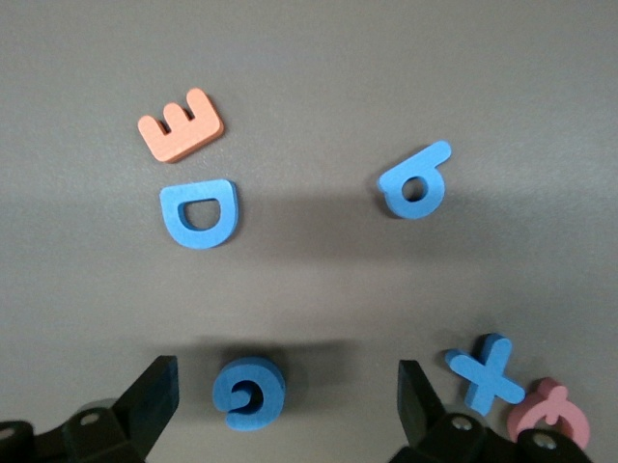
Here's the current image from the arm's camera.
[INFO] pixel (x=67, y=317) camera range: 6.7 in
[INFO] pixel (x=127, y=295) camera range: 6.6 in
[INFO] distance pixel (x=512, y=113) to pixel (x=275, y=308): 5.4 in
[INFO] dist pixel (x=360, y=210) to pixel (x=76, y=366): 5.8 in
